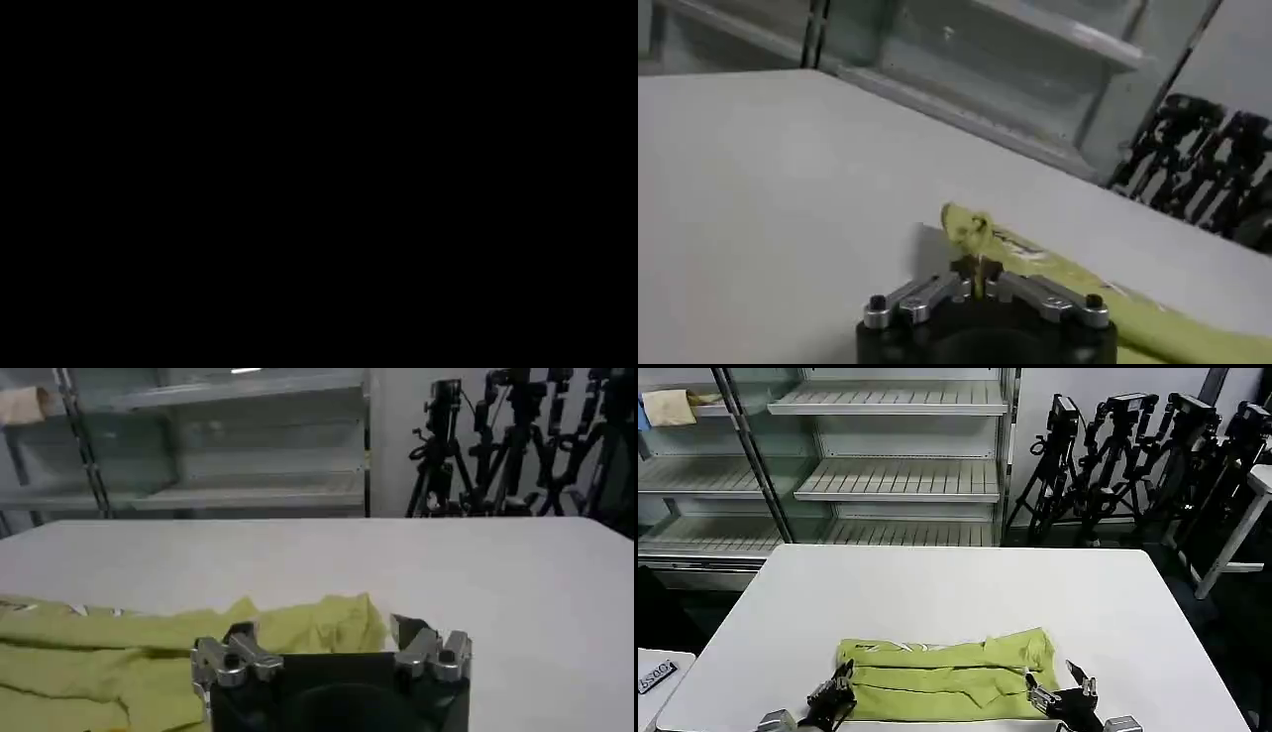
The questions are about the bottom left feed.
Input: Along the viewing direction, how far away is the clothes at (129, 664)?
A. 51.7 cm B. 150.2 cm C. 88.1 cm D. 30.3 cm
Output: D
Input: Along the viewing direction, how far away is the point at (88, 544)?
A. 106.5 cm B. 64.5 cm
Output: B
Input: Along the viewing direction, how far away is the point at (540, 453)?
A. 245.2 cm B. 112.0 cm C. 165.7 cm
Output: B
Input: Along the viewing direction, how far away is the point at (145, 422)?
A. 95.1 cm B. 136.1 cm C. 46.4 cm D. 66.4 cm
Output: B
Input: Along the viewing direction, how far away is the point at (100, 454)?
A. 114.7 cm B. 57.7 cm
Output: A
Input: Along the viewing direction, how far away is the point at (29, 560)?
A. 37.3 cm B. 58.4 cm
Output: B
